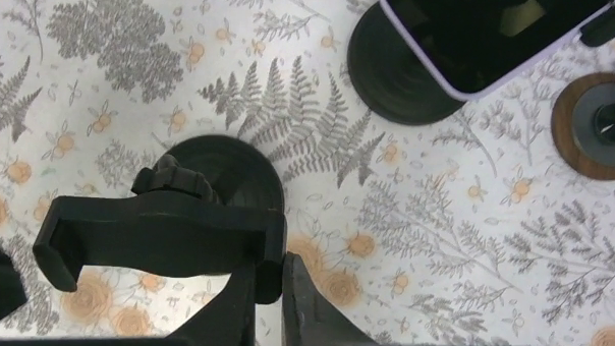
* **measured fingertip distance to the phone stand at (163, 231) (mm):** 37
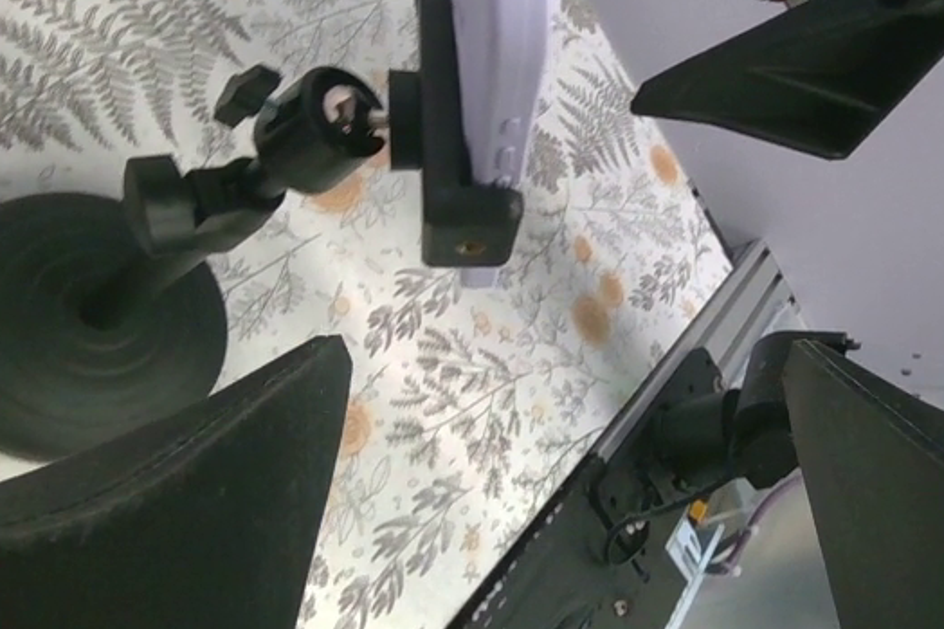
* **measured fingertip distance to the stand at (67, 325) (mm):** 251
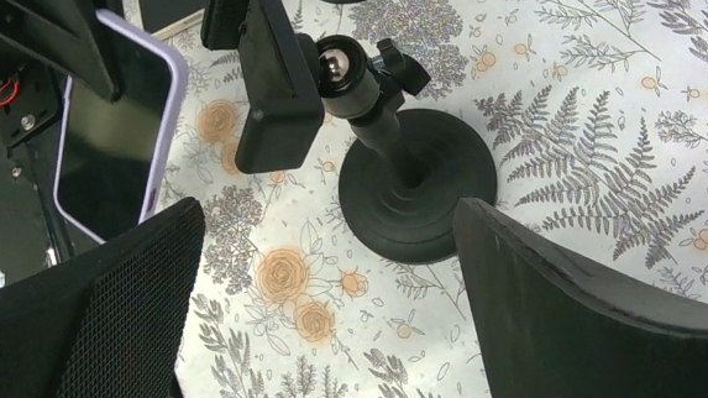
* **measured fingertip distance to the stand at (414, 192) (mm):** 225
